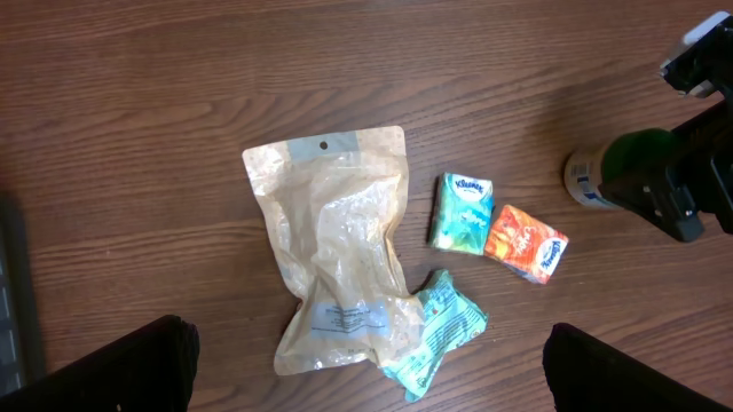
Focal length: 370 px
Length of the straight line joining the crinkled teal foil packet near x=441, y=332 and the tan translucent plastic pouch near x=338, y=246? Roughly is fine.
~13 centimeters
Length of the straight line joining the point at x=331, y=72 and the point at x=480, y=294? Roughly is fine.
~28 centimeters
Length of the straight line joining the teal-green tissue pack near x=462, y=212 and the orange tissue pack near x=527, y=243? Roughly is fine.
~7 centimeters
